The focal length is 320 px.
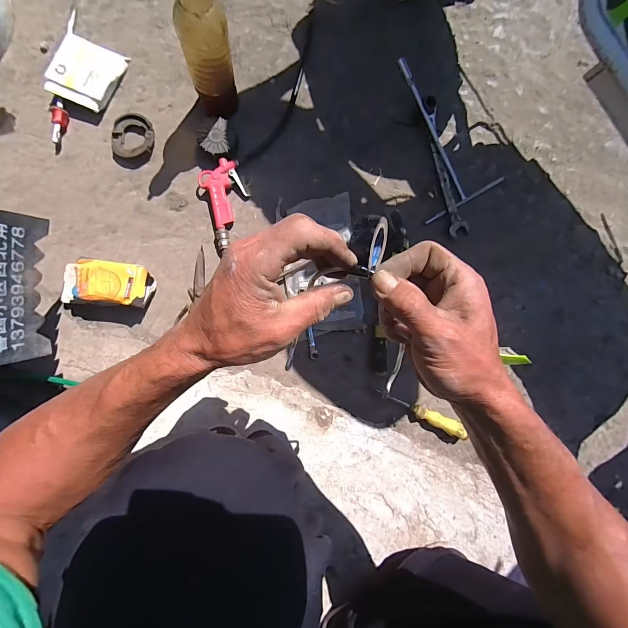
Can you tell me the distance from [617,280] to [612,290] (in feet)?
0.072

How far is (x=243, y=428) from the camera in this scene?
1.850 ft

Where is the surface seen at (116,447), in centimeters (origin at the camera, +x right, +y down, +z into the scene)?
(-16.4, 11.1, 26.6)

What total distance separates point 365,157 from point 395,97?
0.132 m

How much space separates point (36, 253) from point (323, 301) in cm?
49.1

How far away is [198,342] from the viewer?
22.6cm

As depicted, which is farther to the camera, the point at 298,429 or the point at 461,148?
the point at 461,148

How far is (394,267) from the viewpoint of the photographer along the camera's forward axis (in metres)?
0.236

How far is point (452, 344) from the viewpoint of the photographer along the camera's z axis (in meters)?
0.207

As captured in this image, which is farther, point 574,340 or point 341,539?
point 574,340

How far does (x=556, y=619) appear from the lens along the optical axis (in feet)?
0.815

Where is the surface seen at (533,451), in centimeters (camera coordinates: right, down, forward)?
(15.3, 9.5, 22.3)

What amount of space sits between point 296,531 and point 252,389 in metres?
0.457

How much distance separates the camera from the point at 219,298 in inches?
8.41

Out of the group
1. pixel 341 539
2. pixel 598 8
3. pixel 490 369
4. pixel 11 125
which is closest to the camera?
pixel 490 369

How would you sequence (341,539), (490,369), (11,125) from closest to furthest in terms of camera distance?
(490,369) → (341,539) → (11,125)

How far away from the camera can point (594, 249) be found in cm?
66.6

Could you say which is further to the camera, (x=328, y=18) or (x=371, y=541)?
(x=328, y=18)

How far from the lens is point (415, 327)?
0.700 feet

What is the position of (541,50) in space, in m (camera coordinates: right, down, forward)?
(0.477, -0.552, 0.672)

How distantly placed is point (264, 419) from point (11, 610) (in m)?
0.407

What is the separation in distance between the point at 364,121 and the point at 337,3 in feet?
0.825

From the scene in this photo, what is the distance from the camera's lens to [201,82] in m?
0.554
